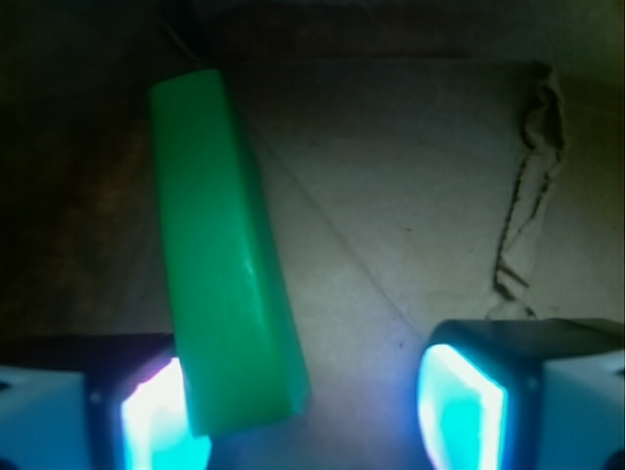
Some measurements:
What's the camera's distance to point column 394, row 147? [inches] 3.7 inches
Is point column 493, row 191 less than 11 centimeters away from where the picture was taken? yes
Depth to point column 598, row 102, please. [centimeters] 9.0 centimeters
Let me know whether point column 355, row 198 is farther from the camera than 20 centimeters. no
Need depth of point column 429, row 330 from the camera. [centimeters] 8.1 centimeters
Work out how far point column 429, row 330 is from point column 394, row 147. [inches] 2.0 inches
